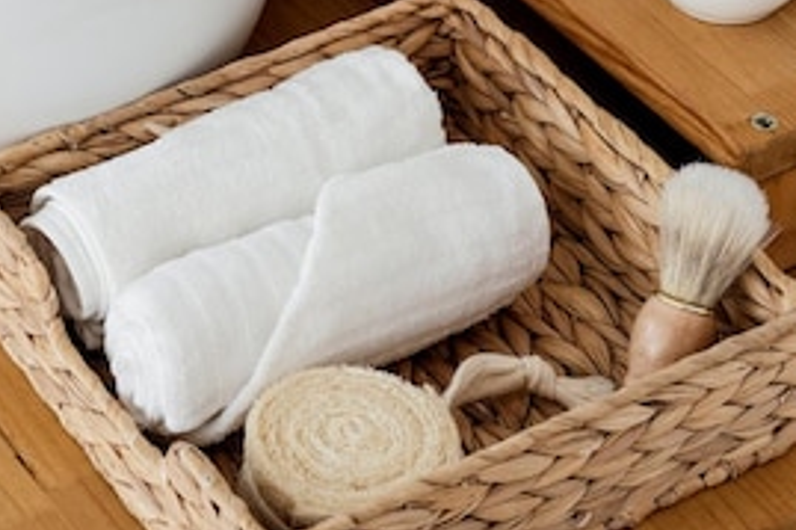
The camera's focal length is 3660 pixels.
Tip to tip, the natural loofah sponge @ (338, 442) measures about 7cm.
